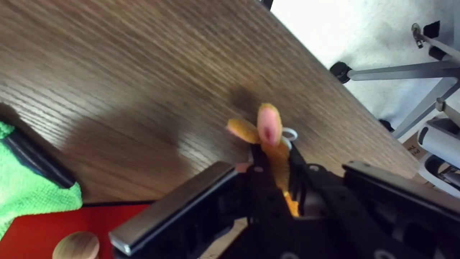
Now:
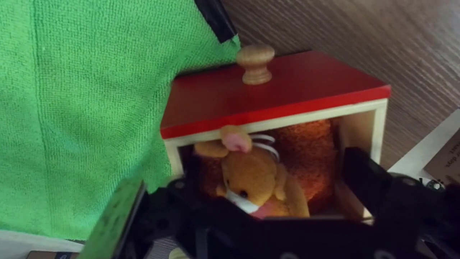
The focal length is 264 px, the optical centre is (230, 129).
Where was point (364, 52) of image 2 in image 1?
hidden
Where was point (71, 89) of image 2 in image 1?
out of view
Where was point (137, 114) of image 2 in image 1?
out of view
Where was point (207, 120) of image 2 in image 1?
out of view
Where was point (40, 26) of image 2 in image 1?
out of view
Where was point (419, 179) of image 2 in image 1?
hidden
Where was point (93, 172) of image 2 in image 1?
out of view
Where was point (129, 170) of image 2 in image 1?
out of view
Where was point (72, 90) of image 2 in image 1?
out of view
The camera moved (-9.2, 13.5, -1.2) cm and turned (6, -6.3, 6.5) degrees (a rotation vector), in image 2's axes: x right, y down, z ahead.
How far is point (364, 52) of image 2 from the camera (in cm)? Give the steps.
Match in image 1: hidden, so can't triangulate
Depth ≈ 21.4 cm
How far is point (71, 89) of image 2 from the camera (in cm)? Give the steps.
Match in image 1: out of view, so can't triangulate
Depth ≈ 20.7 cm
